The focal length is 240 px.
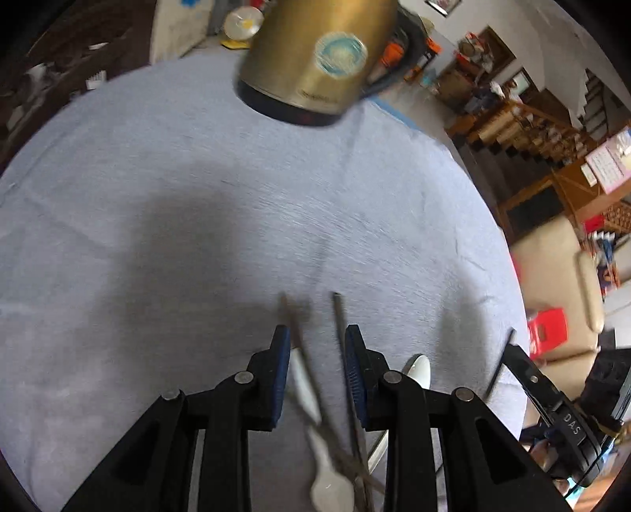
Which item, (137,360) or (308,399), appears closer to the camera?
(137,360)

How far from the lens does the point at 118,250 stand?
12.8 centimetres

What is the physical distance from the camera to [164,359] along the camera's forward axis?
122mm

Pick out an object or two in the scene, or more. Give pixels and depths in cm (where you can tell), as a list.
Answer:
- grey tablecloth (157, 236): 14.5 cm
- gold electric kettle (316, 59)
- beige sofa (560, 275)
- white spoon (305, 384): 15.4 cm

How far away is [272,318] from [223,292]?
0.038 m

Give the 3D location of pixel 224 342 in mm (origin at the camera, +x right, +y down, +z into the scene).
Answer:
(-58, 46, 143)

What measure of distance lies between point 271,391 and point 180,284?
4.16 inches

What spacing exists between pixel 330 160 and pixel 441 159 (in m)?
0.278

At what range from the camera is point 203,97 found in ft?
0.676

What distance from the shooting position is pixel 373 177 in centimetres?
26.2

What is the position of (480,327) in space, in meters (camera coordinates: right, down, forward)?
(0.217, 0.075, 0.258)

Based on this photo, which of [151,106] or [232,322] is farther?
[151,106]

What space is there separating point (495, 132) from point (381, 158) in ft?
9.828

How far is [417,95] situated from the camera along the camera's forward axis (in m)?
2.426

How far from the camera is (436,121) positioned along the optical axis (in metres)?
2.285

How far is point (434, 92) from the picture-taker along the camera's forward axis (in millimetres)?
2940

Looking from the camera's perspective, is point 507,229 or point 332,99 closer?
point 332,99

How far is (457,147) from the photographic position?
7.100 feet
